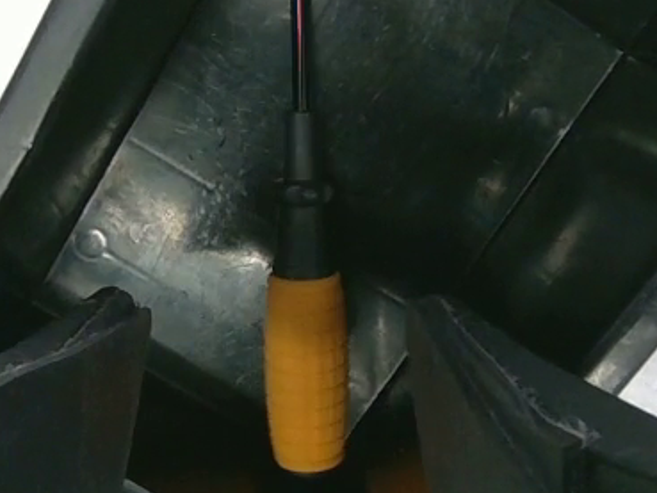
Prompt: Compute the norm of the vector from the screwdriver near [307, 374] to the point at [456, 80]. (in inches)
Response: 3.3 inches

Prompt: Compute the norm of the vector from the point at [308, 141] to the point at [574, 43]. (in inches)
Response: 2.8 inches

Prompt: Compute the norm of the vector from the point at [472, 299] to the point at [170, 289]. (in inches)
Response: 3.2 inches

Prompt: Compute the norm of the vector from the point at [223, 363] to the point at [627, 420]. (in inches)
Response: 5.8 inches

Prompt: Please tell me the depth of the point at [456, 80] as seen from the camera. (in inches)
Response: 7.7 inches

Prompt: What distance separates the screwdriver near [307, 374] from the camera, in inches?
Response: 7.7 inches

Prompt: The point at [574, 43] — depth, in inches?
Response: 7.6 inches

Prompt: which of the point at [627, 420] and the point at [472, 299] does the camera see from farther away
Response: the point at [472, 299]

